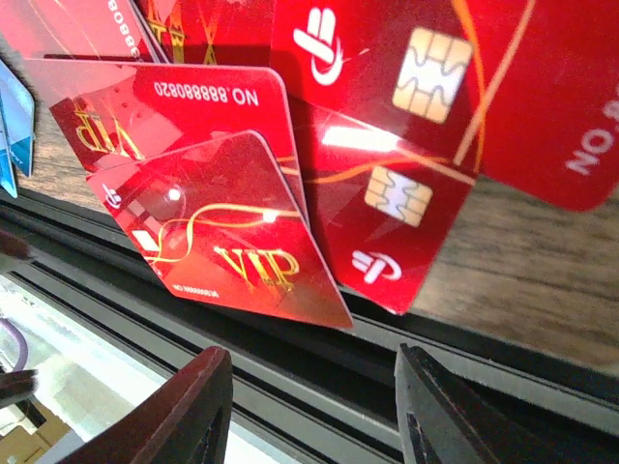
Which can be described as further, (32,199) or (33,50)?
(32,199)

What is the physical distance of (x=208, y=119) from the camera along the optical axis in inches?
2.98

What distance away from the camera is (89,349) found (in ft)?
0.863

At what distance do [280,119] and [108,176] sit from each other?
75 mm

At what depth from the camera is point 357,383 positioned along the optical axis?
0.381 feet

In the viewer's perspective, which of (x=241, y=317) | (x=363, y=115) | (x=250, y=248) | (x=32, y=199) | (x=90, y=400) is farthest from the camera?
(x=90, y=400)

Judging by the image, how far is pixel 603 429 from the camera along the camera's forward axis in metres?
0.087

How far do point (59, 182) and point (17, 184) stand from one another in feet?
0.143

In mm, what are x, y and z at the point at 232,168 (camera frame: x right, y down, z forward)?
(-16, -14, 81)

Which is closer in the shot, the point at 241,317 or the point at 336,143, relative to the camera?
the point at 336,143

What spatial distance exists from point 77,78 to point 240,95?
0.184ft

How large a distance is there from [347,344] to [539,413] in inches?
2.14

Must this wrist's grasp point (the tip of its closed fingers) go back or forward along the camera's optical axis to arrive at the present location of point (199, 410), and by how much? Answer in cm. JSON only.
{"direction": "back", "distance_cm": 2.0}

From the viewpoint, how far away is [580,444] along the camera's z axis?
0.091 meters

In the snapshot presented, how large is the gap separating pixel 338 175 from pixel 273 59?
0.076 ft

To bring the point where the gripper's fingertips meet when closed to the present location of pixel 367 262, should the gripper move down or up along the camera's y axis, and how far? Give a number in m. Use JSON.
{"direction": "up", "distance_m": 0.028}

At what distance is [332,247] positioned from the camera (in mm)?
82

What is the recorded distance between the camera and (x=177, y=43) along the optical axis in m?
0.074

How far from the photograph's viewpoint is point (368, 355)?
4.67 inches

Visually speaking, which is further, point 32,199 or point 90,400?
point 90,400

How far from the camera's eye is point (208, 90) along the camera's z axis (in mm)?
70

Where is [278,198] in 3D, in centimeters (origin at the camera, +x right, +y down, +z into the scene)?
(-0.6, -0.7, 7.9)

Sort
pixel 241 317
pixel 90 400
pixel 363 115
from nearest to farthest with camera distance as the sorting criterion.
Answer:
pixel 363 115, pixel 241 317, pixel 90 400

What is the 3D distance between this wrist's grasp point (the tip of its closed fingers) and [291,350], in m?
0.037

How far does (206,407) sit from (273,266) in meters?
0.035

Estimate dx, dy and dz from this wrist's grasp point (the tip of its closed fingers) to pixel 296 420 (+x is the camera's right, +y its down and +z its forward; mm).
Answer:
(-6, 33, 40)

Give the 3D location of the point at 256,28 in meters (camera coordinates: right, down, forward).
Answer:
(-0.009, -0.034, 0.063)
